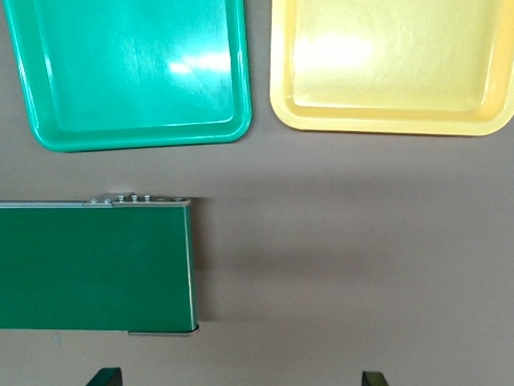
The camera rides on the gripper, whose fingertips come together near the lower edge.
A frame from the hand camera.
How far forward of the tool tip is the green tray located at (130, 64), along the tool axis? About 322 mm
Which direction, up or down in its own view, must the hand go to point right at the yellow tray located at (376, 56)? Up
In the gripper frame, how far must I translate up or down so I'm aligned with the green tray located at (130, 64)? 216 mm up
